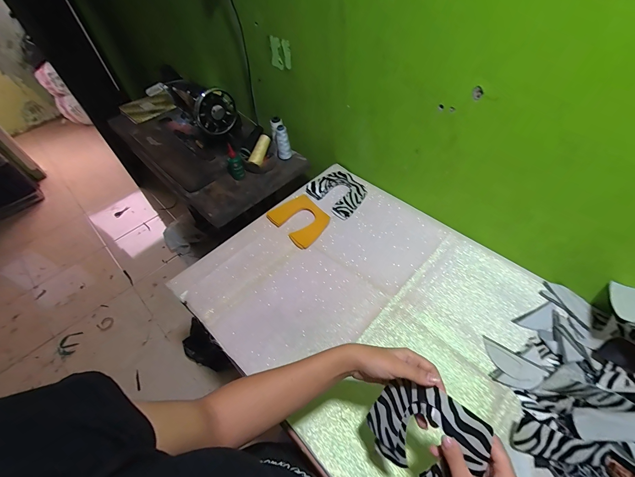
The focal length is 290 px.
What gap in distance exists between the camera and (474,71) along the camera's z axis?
524mm

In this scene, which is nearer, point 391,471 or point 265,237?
point 391,471

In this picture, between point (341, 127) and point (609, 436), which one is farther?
point (341, 127)

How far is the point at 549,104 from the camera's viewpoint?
48.5cm

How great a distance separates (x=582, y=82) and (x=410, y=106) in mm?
308

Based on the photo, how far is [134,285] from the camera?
1.649 m

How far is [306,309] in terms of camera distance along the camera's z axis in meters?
0.674

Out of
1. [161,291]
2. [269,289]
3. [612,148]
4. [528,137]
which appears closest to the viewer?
[612,148]

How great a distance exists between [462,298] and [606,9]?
1.690ft

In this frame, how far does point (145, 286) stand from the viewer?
1.648 m

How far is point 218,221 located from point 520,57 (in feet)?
2.543

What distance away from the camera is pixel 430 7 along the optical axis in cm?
51.7

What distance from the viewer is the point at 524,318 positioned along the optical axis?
0.617m

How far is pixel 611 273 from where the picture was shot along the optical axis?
560mm

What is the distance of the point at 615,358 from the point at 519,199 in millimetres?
326

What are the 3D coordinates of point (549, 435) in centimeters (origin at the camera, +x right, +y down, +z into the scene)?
(36.2, 30.8, 45.8)

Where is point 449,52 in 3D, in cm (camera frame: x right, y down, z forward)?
(24.1, -34.1, 53.7)

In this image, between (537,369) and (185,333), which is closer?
(537,369)

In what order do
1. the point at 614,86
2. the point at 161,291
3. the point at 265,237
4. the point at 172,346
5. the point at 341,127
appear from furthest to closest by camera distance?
the point at 161,291
the point at 172,346
the point at 341,127
the point at 265,237
the point at 614,86

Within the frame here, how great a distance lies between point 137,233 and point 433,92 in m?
1.928

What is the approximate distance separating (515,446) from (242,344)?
51.9 cm

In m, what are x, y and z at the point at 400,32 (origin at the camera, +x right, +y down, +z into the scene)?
(0.167, -0.415, 0.591)

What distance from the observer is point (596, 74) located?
1.399 ft
